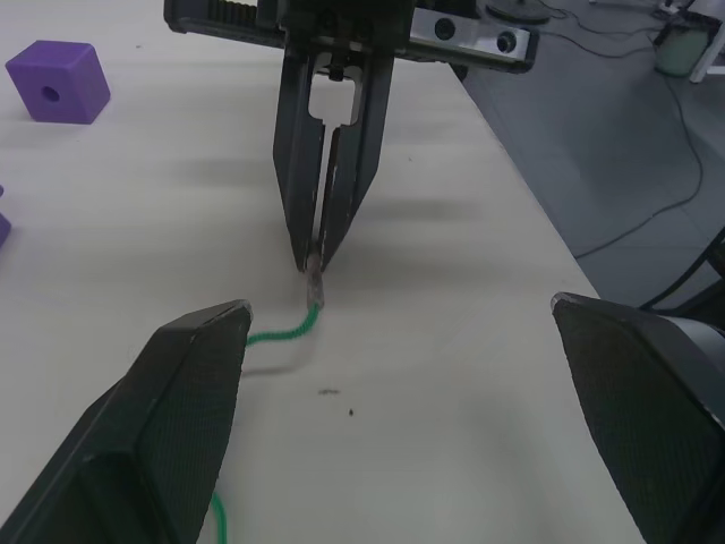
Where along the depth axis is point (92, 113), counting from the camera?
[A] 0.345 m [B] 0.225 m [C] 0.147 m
[B]
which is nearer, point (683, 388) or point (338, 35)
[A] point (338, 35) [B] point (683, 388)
[B]
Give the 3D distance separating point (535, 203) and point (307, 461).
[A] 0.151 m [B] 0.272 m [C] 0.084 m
[A]
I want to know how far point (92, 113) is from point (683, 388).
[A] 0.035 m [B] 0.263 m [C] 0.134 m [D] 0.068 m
[B]
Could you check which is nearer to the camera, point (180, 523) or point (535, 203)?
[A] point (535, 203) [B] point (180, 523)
[B]
